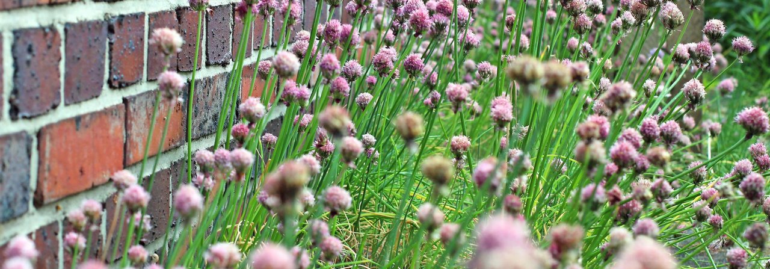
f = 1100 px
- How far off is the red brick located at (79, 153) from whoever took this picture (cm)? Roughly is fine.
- 94 cm
